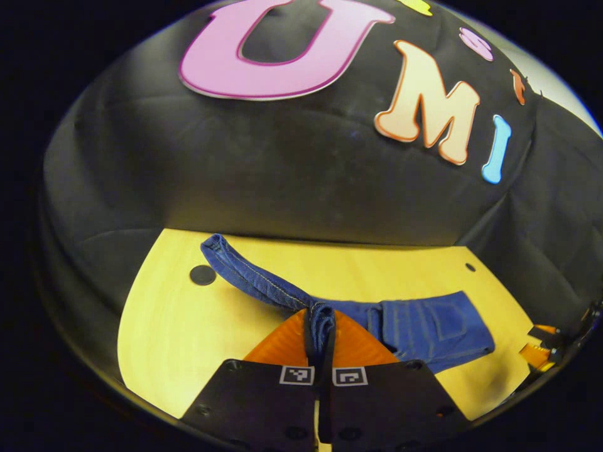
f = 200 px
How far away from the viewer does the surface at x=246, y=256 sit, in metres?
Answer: Approximately 0.410 metres
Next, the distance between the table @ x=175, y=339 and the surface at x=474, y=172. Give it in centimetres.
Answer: Approximately 81.1 centimetres
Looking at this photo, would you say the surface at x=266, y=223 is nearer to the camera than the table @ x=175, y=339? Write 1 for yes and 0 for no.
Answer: 0
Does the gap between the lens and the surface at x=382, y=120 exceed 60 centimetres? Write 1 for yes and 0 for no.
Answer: 0
